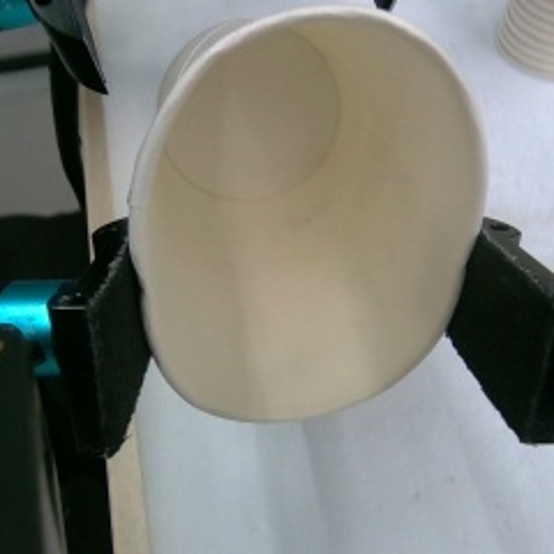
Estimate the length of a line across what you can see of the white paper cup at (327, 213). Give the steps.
Real size: about 6.3 cm
Endpoints: (132, 213), (481, 213)
Apparent size = 481 - 132 = 349 px
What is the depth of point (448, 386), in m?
0.20
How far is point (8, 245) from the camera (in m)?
0.36
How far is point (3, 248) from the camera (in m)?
0.36
